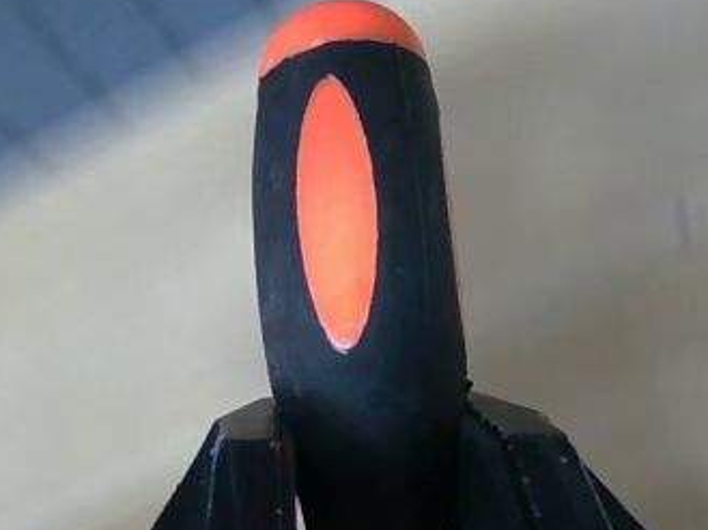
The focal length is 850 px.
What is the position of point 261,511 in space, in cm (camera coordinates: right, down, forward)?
(-0.8, 2.2, 7.3)

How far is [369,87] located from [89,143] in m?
0.17

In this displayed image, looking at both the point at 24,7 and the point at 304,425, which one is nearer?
the point at 304,425

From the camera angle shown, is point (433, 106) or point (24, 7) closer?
point (433, 106)

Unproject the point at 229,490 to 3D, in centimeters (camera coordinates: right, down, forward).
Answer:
(-1.1, 2.0, 7.5)

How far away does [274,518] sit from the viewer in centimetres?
7.3

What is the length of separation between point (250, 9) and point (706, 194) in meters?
0.12

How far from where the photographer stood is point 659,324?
6.69 inches

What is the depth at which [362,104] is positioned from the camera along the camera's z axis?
0.10m

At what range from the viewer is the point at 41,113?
9.12 inches

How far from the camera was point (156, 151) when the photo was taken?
0.24m

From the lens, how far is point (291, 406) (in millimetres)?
93

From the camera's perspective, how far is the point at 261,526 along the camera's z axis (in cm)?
7.1

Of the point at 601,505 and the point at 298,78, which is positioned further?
the point at 298,78

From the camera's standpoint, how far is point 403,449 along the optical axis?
89 millimetres

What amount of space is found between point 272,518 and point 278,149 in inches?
1.75

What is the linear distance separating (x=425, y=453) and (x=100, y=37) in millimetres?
168

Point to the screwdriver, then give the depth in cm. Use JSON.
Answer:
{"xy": [356, 350], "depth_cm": 9.1}
